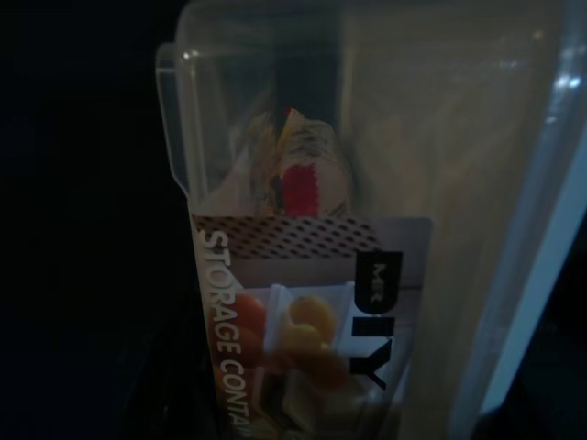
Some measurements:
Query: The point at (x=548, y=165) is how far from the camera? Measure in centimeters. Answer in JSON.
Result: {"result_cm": 11.4}
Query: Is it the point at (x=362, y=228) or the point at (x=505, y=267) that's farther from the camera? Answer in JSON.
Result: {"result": "point at (x=505, y=267)"}
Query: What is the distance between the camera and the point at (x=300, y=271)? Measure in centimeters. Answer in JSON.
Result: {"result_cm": 6.2}
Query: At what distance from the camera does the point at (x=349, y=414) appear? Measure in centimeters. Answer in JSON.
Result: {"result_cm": 6.7}
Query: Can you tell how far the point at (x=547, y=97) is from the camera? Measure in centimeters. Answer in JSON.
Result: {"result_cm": 11.1}
